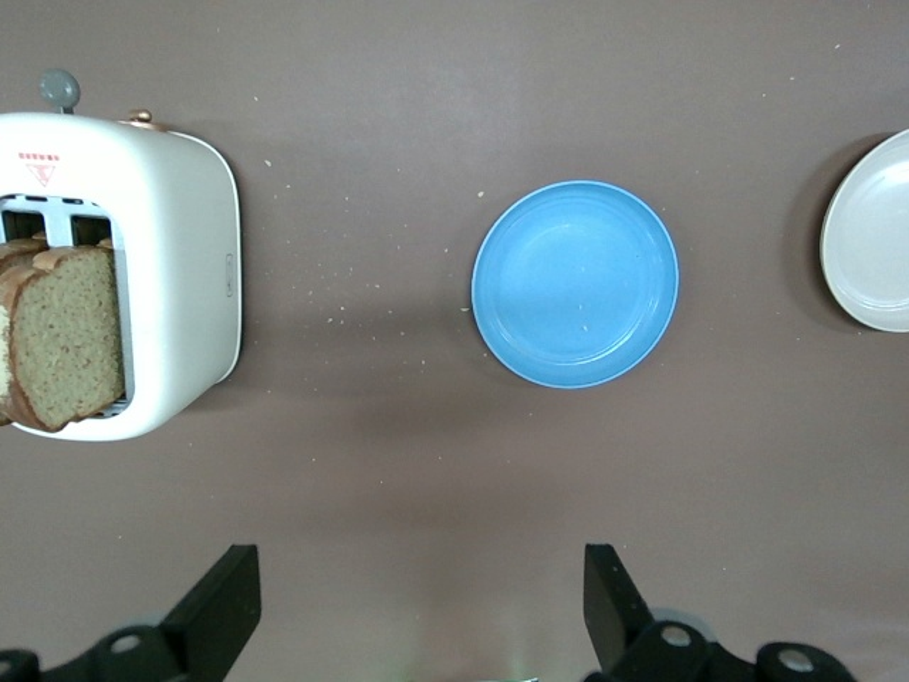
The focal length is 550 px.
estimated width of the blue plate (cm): 20
